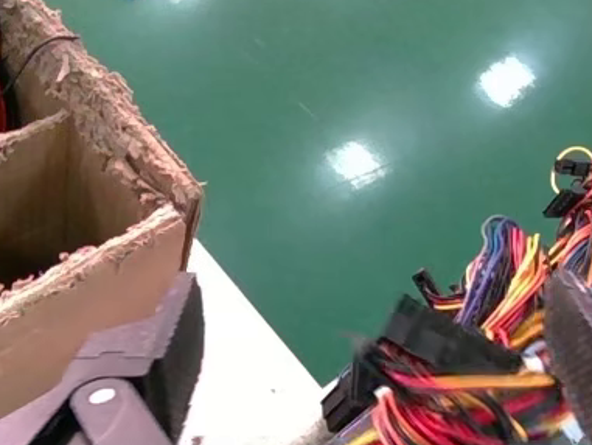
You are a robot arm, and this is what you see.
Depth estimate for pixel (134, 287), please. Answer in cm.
33.0 centimetres
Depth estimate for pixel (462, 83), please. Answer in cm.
204.5 centimetres
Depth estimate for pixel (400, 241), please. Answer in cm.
162.6 centimetres
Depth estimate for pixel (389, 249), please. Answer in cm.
160.2 centimetres
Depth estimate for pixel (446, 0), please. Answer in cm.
225.6 centimetres
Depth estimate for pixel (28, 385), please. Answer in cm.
32.7 centimetres
